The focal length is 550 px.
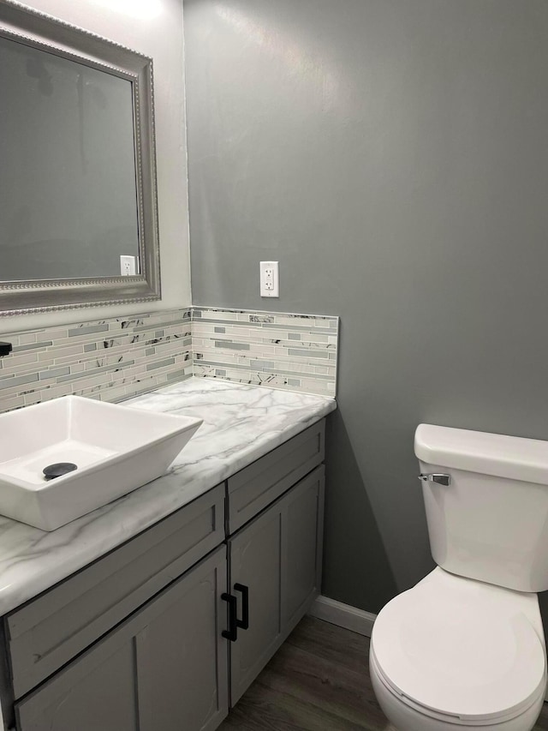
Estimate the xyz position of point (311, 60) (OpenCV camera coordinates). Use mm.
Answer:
(117, -958, 1714)

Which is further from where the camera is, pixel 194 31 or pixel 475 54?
pixel 194 31

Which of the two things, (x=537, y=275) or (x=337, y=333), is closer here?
(x=537, y=275)

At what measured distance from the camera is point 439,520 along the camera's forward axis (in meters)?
1.58

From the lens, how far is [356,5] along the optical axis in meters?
1.62

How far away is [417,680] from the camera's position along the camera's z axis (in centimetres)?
118

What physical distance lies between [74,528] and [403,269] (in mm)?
1185

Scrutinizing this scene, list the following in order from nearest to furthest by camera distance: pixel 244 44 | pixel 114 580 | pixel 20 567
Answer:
1. pixel 20 567
2. pixel 114 580
3. pixel 244 44

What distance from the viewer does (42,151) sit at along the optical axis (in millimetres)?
1491

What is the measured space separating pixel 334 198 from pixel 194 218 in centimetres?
57

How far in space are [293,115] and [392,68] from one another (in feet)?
1.11

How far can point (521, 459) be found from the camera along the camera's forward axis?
4.72 feet

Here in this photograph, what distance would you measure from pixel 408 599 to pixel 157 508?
75 cm

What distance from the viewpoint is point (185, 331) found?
6.85ft

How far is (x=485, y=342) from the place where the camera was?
1.59 m

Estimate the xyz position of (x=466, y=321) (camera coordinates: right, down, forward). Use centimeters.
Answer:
(57, -13, 161)

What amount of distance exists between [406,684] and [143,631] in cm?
57

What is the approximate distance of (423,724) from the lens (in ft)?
3.69

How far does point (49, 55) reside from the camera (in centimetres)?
148

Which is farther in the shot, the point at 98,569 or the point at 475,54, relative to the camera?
the point at 475,54

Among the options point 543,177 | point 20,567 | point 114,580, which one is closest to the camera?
point 20,567

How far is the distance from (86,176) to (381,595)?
168 cm

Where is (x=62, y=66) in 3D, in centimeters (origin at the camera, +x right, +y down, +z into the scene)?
(-59, -83, 151)
